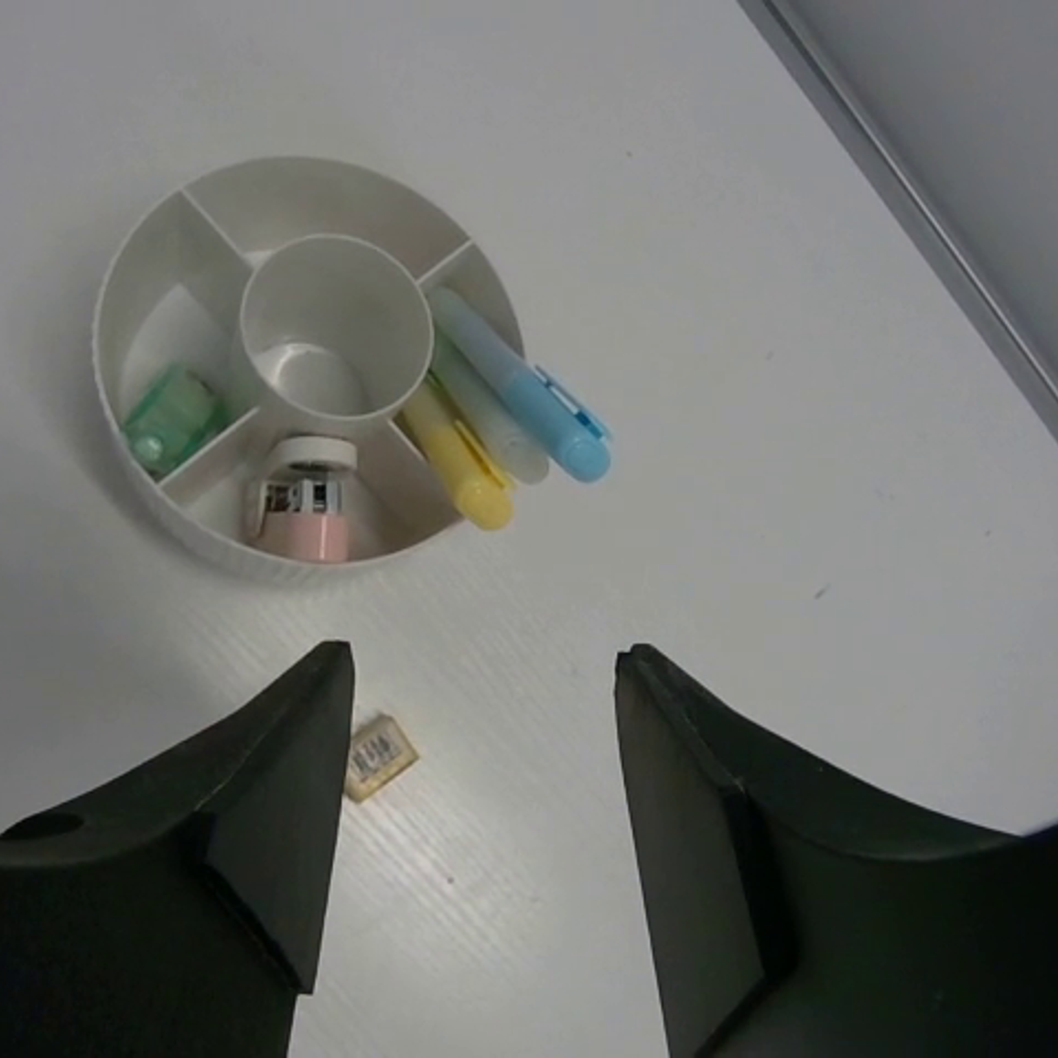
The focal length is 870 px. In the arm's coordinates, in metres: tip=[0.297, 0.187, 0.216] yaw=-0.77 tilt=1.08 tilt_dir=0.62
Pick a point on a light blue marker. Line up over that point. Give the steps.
Light blue marker: pixel (538, 402)
Where the gripper would land: (306, 693)
Offset right in the image: about 0.053 m
Offset up in the image: about 0.089 m
Image right, in the arm's axes = (cos(yaw), sin(yaw)) = (cos(-0.77), sin(-0.77)) = (0.718, -0.696)
Image up, in the arm's axes = (-sin(yaw), cos(yaw)) = (0.696, 0.718)
Move = offset right * image right + offset up * image up = 0.053 * (0.718, -0.696) + 0.089 * (0.696, 0.718) = (0.100, 0.027) m
Target = tip + move = (0.297, 0.187) + (0.100, 0.027) = (0.397, 0.214) m
Distance to move = sqrt(0.100^2 + 0.027^2) = 0.104 m
Lined up before moving (within 0.02 m)? 0.104 >= 0.02, so no
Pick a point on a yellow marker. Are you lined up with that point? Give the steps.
Yellow marker: pixel (474, 483)
Where the gripper would land: (306, 693)
Offset right in the image: about 0.034 m
Offset up in the image: about 0.064 m
Image right, in the arm's axes = (cos(yaw), sin(yaw)) = (cos(-0.77), sin(-0.77)) = (0.718, -0.696)
Image up, in the arm's axes = (-sin(yaw), cos(yaw)) = (0.696, 0.718)
Move = offset right * image right + offset up * image up = 0.034 * (0.718, -0.696) + 0.064 * (0.696, 0.718) = (0.069, 0.022) m
Target = tip + move = (0.297, 0.187) + (0.069, 0.022) = (0.366, 0.209) m
Distance to move = sqrt(0.069^2 + 0.022^2) = 0.072 m
Lined up (within 0.02 m)? 0.072 >= 0.02, so no
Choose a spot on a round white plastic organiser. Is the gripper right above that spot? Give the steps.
Round white plastic organiser: pixel (177, 281)
Where the gripper would land: (306, 693)
Offset right in the image: about -0.061 m
Offset up in the image: about 0.158 m
Image right, in the arm's axes = (cos(yaw), sin(yaw)) = (cos(-0.77), sin(-0.77)) = (0.718, -0.696)
Image up, in the arm's axes = (-sin(yaw), cos(yaw)) = (0.696, 0.718)
Move = offset right * image right + offset up * image up = -0.061 * (0.718, -0.696) + 0.158 * (0.696, 0.718) = (0.066, 0.156) m
Target = tip + move = (0.297, 0.187) + (0.066, 0.156) = (0.363, 0.343) m
Distance to move = sqrt(0.066^2 + 0.156^2) = 0.169 m
Lined up (within 0.02 m)? 0.169 >= 0.02, so no
